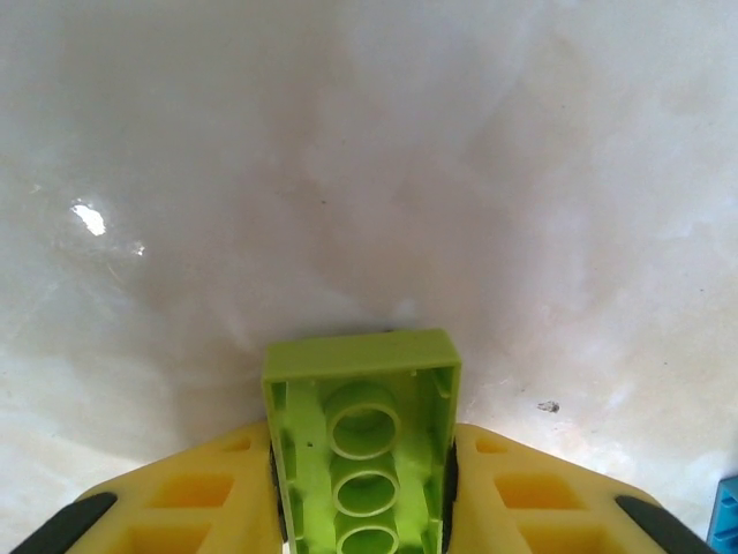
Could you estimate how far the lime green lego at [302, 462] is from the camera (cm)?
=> About 8.3 cm
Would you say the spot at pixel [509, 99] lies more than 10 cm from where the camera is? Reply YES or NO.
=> NO
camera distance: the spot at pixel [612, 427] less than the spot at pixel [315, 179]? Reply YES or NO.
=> NO
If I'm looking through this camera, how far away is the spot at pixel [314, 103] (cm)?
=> About 6.6 cm
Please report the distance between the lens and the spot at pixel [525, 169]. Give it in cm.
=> About 7.6 cm
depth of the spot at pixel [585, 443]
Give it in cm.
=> About 11.0 cm
